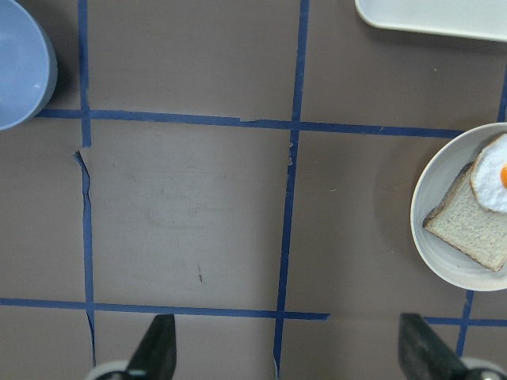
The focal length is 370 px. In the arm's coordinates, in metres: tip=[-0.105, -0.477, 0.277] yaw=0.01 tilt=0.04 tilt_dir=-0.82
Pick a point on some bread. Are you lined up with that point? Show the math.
Bread: at (472, 229)
Spot straight below the gripper: (261, 206)
Offset right in the image ≈ 0.249 m
Offset up in the image ≈ -0.031 m
Image right, in the arm's axes = (cos(yaw), sin(yaw)) = (cos(0.01), sin(0.01)) = (1.000, 0.010)
Image up, in the arm's axes = (-sin(yaw), cos(yaw)) = (-0.010, 1.000)
Move = offset right × image right + offset up × image up = 0.249 × (1.000, 0.010) + (-0.031) × (-0.010, 1.000) = (0.249, -0.029) m
New position = tip + move = (-0.105, -0.477) + (0.249, -0.029) = (0.144, -0.506) m
Length of the move = √(0.249² + (-0.029)²) = 0.251 m
Lined up (within 0.02 m)? 0.251 ≥ 0.02, so no
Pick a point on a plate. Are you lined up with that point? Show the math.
Plate: at (451, 264)
Spot straight below the gripper: (261, 206)
Offset right in the image ≈ 0.234 m
Offset up in the image ≈ -0.079 m
Image right, in the arm's axes = (cos(yaw), sin(yaw)) = (cos(0.01), sin(0.01)) = (1.000, 0.010)
Image up, in the arm's axes = (-sin(yaw), cos(yaw)) = (-0.010, 1.000)
Move = offset right × image right + offset up × image up = 0.234 × (1.000, 0.010) + (-0.079) × (-0.010, 1.000) = (0.235, -0.077) m
New position = tip + move = (-0.105, -0.477) + (0.235, -0.077) = (0.130, -0.554) m
Length of the move = √(0.235² + (-0.077)²) = 0.247 m
Lined up (within 0.02 m)? 0.247 ≥ 0.02, so no
